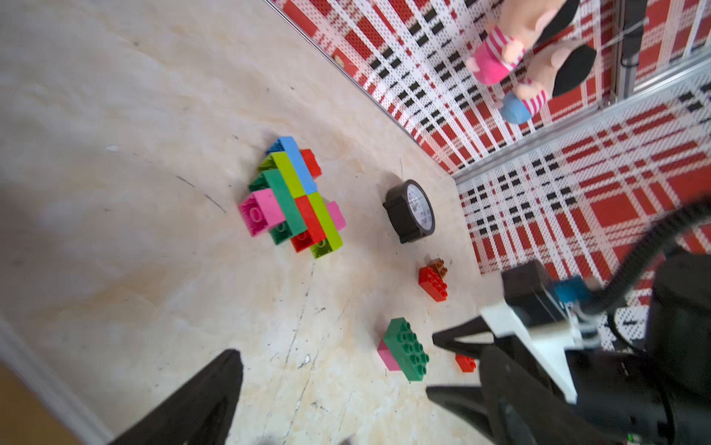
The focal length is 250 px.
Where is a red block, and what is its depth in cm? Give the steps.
Position in the image: (433, 284)
Edge pixels: (419, 270), (446, 297)
Span in pixels = sqrt((446 - 419)**2 + (297 - 270)**2) = 38 px
Physical span ~ 6.8 cm
Depth = focal length * physical span / span in pixels = 250 * 6.8 / 38 = 44.7 cm
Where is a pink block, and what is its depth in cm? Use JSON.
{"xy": [260, 210], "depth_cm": 22.5}
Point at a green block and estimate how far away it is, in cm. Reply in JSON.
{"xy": [403, 345], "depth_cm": 29.6}
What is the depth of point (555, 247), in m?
0.696
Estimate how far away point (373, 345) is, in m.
0.312
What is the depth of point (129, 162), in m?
0.185
